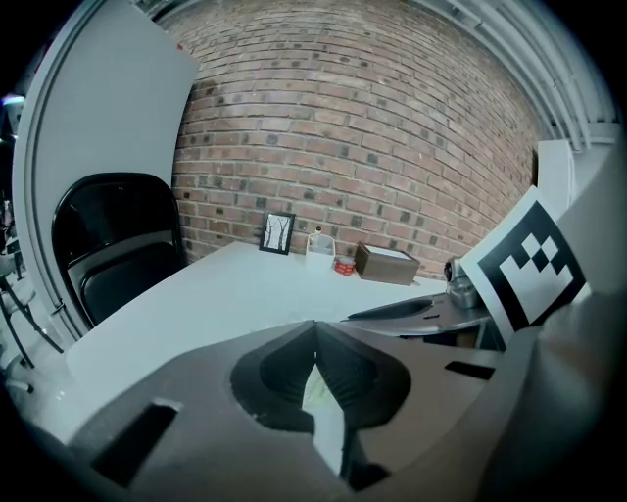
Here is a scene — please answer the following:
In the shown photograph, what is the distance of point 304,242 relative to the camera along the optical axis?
1.852 feet

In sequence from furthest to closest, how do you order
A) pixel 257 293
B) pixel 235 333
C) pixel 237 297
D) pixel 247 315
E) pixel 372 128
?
pixel 372 128 > pixel 257 293 > pixel 237 297 > pixel 247 315 > pixel 235 333

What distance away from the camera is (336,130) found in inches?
17.04

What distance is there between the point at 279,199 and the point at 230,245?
0.25 metres

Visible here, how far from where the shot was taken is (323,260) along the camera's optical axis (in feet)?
1.48

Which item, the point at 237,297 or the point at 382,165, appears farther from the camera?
the point at 382,165

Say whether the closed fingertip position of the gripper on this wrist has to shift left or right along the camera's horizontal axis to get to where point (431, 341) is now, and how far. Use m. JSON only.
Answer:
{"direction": "right", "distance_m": 0.068}

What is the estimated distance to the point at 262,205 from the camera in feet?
1.72

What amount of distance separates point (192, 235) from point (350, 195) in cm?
70.2

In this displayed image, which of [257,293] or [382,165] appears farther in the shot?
[382,165]

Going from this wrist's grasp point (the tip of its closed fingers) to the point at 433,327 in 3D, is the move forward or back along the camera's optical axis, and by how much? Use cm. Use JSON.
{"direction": "back", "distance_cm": 3.8}

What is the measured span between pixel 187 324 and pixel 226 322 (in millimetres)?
67

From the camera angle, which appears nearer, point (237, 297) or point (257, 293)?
point (237, 297)

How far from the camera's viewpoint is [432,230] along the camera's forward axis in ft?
1.74

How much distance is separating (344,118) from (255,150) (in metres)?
0.34

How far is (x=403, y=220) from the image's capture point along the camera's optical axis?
523 millimetres

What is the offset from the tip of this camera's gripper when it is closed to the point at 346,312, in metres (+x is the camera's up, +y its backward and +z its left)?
(-0.086, -0.195, -0.064)

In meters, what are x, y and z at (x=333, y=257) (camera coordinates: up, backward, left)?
(-0.027, -0.457, -0.063)

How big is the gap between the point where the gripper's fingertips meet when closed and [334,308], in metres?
0.22

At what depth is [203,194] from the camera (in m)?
0.51

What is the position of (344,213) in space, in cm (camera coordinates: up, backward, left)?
(13.0, -52.6, -11.3)

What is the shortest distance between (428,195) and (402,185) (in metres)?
0.13

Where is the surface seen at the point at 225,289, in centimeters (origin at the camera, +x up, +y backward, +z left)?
(-9.0, -29.1, 19.2)

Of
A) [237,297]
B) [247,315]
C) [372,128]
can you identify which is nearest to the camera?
[247,315]

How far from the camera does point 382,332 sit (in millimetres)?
92

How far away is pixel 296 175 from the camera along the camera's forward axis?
489 millimetres

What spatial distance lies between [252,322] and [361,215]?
48.0 centimetres
